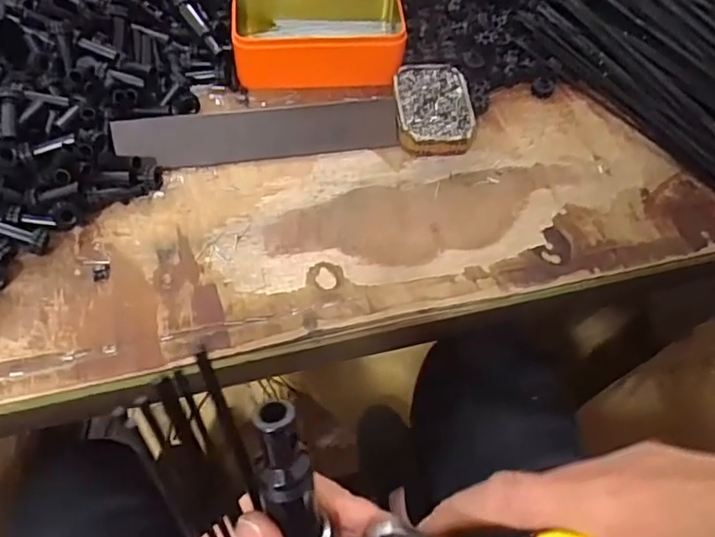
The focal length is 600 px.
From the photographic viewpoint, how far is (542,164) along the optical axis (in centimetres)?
48.8

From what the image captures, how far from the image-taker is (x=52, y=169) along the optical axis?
414mm

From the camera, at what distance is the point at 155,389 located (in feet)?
1.246

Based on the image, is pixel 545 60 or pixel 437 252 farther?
pixel 545 60

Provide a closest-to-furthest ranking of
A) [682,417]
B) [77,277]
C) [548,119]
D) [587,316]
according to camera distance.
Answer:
[77,277], [548,119], [682,417], [587,316]

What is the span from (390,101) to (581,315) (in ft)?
2.028

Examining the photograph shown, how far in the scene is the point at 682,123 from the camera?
0.491 m

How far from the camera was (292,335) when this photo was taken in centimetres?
39.7

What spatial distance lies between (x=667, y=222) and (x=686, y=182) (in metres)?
0.045

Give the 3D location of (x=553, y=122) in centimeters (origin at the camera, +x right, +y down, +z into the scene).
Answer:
(16.8, -12.5, 51.6)

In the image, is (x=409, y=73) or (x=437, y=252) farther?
(x=409, y=73)

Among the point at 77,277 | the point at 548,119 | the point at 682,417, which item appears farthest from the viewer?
the point at 682,417

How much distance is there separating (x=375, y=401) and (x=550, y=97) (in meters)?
0.571

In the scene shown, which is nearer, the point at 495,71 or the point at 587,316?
the point at 495,71

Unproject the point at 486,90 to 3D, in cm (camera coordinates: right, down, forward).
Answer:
(11.0, -15.2, 51.4)

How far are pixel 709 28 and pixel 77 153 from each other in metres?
0.517

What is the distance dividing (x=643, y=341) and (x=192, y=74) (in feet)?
2.486

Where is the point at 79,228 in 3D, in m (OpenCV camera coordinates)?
(-0.197, -0.028, 0.426)

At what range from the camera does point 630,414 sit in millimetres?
641

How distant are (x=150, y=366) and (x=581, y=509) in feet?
0.890

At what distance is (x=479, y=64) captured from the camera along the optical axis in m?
0.517

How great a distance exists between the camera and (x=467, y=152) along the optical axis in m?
0.489

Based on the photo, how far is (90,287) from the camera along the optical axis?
40.3 centimetres
